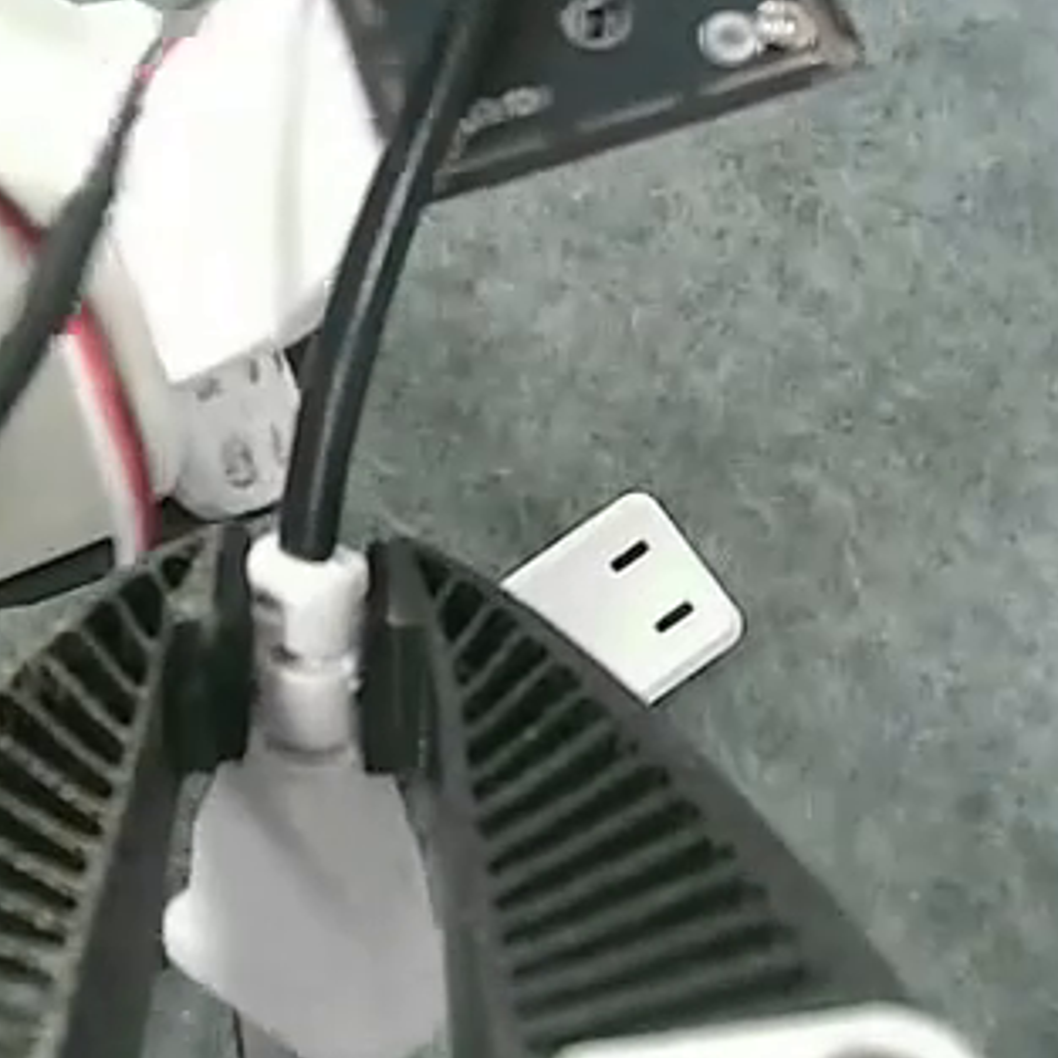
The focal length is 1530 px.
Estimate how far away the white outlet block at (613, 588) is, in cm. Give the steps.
Physical size ~ 3.3 cm
Edges: (571, 531), (684, 682)
Apparent size = sqrt((684 - 571)**2 + (682 - 531)**2) = 189 px
Distance from the camera = focal length * physical size / apparent size = 1530 * 3.3 / 189 = 26.7 cm
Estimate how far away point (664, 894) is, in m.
0.09
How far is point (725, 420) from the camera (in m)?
0.30
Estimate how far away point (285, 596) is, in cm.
12.6
